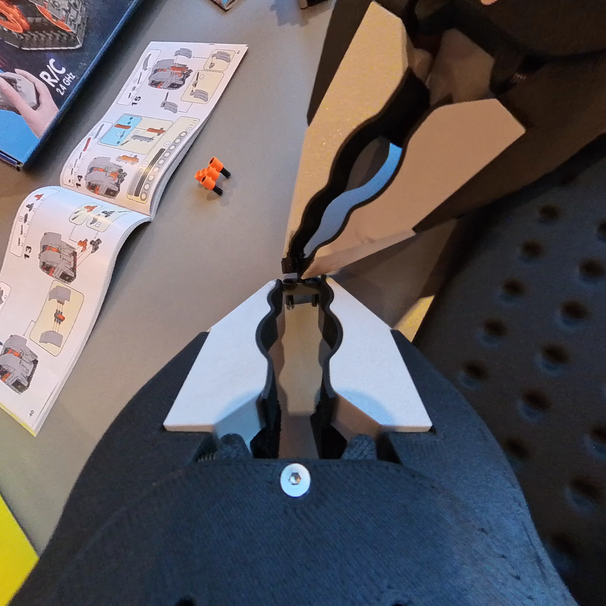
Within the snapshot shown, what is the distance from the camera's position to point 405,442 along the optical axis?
0.198 ft

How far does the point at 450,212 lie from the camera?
90mm

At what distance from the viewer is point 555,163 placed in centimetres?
7.3

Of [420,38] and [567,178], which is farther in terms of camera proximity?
[567,178]

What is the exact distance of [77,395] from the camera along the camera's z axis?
0.608 feet

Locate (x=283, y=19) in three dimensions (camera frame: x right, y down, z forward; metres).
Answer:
(-0.018, -0.260, 0.233)

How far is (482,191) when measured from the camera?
84 millimetres

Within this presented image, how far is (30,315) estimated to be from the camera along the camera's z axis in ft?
0.697

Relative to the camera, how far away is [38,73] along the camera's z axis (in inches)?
8.93

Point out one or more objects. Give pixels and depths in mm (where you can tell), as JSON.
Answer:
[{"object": "grey table", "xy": [196, 328]}, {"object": "black studded mat", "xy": [541, 328], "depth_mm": 112}, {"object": "pin", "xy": [290, 264], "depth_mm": 135}, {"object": "open instruction booklet", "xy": [98, 196], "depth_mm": 227}, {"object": "blue toy box", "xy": [32, 65], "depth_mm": 223}]

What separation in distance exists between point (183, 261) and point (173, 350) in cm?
6.7

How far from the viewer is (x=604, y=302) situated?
0.109 meters

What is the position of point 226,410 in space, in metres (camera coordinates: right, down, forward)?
(-0.020, 0.028, 0.067)

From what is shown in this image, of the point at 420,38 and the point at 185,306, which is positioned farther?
the point at 185,306

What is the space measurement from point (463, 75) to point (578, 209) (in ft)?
0.287

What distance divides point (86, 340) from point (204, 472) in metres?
0.205

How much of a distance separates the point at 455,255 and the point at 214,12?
34.3cm

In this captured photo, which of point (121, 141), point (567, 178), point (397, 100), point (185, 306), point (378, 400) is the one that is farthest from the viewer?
point (121, 141)
